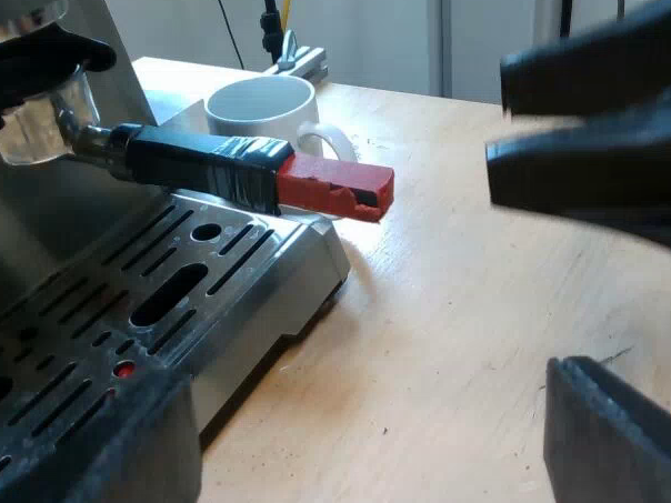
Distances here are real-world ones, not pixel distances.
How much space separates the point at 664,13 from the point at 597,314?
23.1 cm

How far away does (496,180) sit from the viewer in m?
0.213

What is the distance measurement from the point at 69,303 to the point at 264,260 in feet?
0.361

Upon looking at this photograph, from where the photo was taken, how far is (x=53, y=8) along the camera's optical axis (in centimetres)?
28.9

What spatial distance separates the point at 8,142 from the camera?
30.0 cm

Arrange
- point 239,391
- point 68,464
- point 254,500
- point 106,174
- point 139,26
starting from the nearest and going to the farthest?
point 68,464 < point 254,500 < point 239,391 < point 106,174 < point 139,26

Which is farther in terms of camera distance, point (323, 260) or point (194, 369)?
point (323, 260)

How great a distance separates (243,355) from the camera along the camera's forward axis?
36.0 centimetres

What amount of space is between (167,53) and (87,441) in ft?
5.257

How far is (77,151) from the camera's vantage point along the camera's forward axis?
31.8 cm

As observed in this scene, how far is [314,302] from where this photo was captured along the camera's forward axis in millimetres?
410

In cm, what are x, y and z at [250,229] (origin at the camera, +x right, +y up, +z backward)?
(-5.3, 1.4, -41.9)

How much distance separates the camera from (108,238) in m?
0.429

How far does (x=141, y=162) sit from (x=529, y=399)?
0.233 meters

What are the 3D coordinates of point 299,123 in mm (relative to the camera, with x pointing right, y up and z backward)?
(-25, 89, -470)

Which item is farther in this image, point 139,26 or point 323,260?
point 139,26

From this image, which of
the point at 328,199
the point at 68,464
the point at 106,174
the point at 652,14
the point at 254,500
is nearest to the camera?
the point at 68,464

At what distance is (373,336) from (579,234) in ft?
0.567

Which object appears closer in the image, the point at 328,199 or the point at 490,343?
the point at 328,199

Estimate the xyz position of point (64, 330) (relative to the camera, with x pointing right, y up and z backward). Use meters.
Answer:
(-0.143, -0.042, -0.362)

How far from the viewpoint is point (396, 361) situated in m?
0.395

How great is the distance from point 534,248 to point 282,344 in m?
0.189

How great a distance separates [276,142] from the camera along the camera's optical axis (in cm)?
29.3
